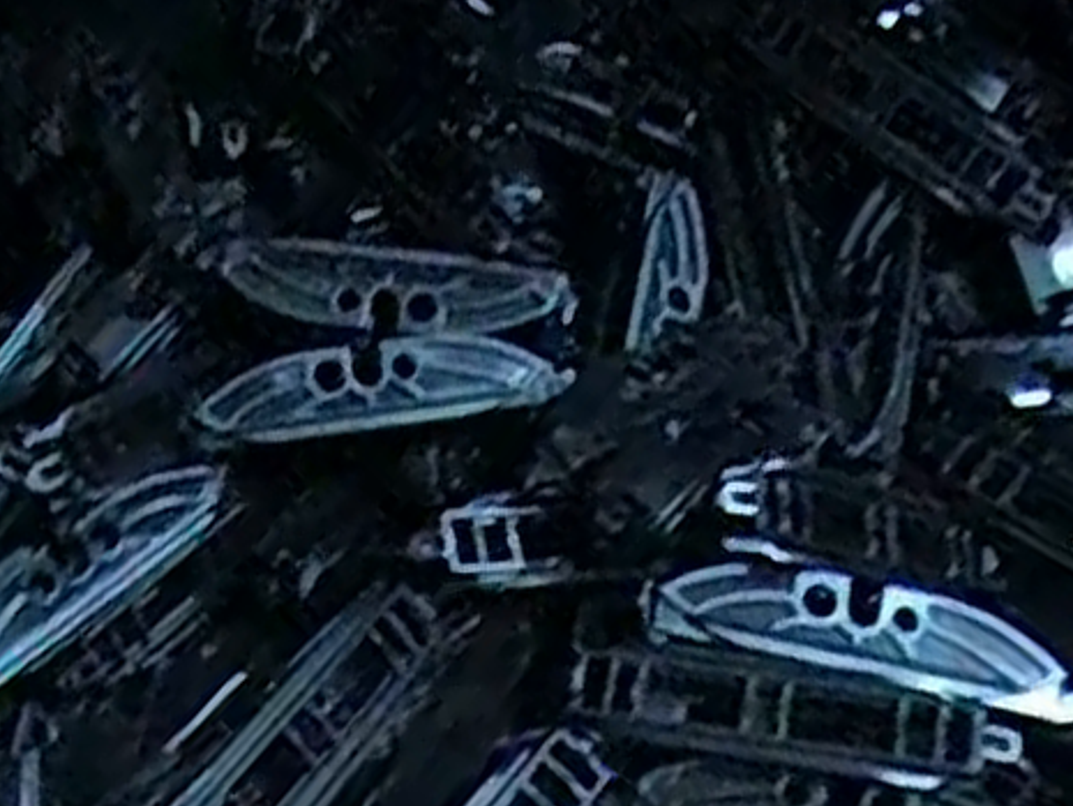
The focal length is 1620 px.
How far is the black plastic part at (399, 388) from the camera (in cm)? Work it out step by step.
Opposite edges: (197, 421), (569, 369)
Physical span ≈ 8.1 cm
Span in pixels = √((569 − 197)² + (421 − 369)²) = 376 px
Depth = focal length × physical span ÷ span in pixels = 1620 × 8.1 ÷ 376 = 34.9 cm
